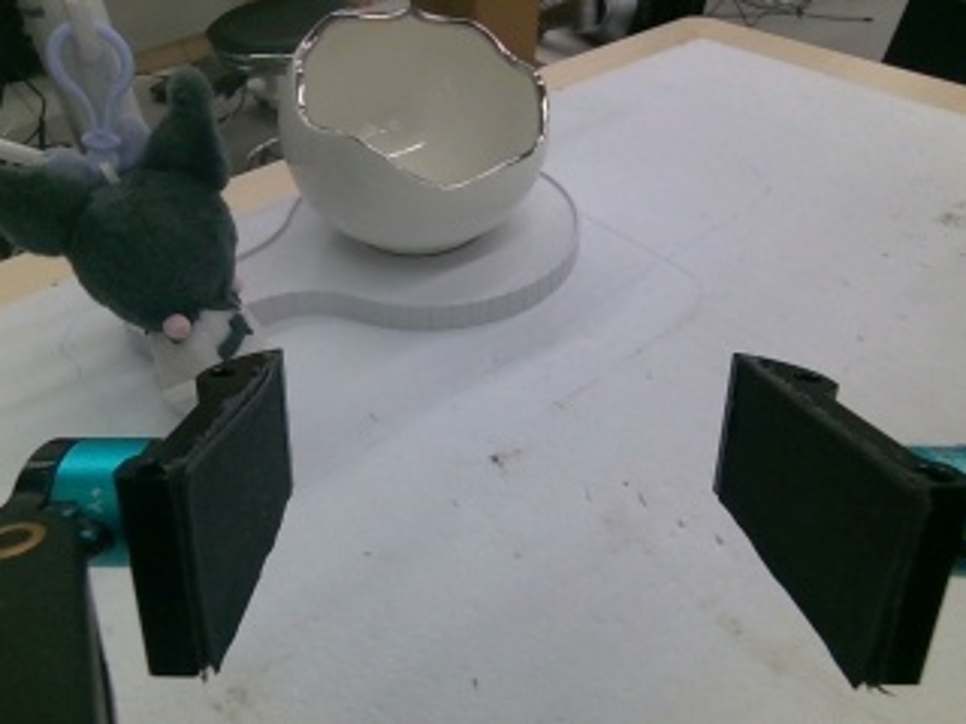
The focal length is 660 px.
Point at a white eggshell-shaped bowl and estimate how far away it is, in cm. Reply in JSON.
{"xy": [412, 110], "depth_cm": 37.6}
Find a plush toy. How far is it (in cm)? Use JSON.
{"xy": [140, 227], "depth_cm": 23.3}
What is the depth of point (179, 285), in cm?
24.3
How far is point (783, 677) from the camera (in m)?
0.206
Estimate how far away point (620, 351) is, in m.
0.313
